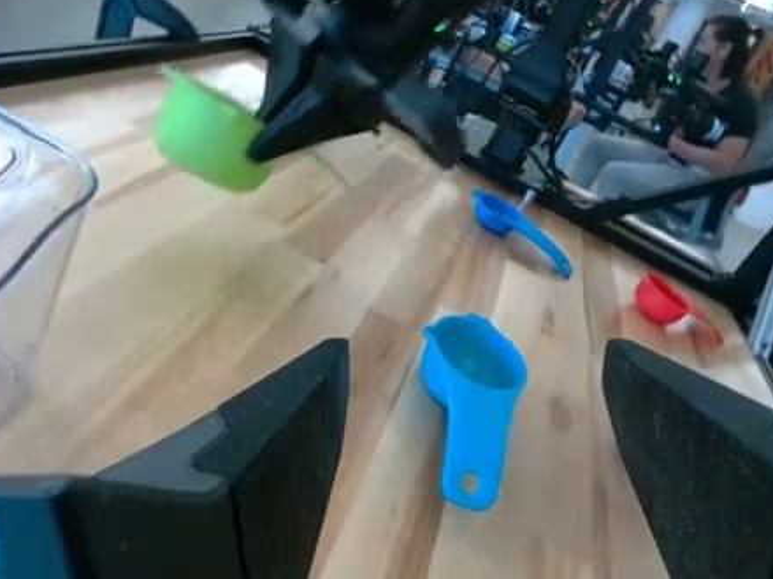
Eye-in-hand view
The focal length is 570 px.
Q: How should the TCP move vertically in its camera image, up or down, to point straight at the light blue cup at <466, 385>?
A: down
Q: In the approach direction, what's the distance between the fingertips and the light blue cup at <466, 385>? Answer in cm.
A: roughly 18.4 centimetres
